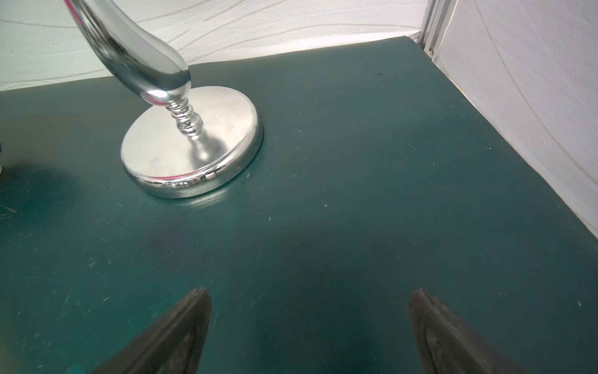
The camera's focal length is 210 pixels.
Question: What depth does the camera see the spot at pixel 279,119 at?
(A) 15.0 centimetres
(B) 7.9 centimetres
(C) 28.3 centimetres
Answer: C

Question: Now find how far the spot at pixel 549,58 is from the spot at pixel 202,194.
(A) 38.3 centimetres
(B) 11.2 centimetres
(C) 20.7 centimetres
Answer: A

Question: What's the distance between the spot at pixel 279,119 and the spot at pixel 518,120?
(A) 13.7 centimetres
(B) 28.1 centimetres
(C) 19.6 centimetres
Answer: B

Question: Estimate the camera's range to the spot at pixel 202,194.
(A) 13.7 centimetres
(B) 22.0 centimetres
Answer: B

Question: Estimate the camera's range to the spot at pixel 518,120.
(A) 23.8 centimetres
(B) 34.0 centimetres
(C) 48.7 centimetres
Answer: A

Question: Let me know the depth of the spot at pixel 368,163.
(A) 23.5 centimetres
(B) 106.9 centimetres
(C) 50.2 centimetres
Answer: A

